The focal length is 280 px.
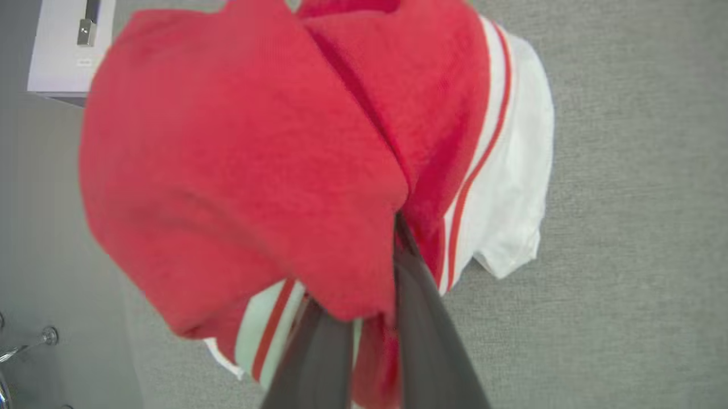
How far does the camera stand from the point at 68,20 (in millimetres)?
428

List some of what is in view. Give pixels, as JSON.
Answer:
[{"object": "garment", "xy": [244, 170]}]

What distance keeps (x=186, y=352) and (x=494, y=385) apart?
0.648 ft

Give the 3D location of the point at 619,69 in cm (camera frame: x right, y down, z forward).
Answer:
(13.8, -6.8, 14.3)

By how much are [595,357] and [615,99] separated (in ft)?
0.464

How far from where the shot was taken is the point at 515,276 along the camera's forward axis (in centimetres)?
15.1

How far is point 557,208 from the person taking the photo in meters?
0.147

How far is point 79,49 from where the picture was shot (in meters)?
0.424

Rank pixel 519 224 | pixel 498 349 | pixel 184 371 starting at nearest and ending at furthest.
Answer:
1. pixel 519 224
2. pixel 498 349
3. pixel 184 371

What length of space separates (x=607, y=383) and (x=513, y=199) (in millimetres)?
126

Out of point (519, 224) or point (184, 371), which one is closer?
point (519, 224)

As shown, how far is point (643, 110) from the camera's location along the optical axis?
14.1 centimetres

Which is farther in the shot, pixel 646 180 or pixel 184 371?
pixel 184 371

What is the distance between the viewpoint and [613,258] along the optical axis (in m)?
0.144

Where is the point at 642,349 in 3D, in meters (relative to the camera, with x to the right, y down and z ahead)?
(0.154, 0.085, 0.143)

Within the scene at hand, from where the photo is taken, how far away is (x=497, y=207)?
12.5 cm

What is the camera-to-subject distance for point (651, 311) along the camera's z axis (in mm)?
142

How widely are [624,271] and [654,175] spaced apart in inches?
2.11
